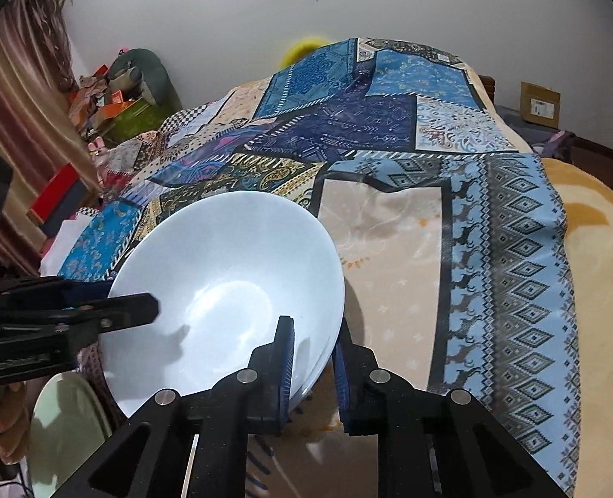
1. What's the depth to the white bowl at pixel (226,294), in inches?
Looks like 6.6 inches.
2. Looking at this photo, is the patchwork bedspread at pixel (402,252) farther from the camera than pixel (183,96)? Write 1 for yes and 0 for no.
0
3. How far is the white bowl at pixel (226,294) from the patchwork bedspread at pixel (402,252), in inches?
Close to 4.6 inches.
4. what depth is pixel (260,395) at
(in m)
Close to 0.069 meters.
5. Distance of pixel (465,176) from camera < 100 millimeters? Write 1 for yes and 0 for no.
0
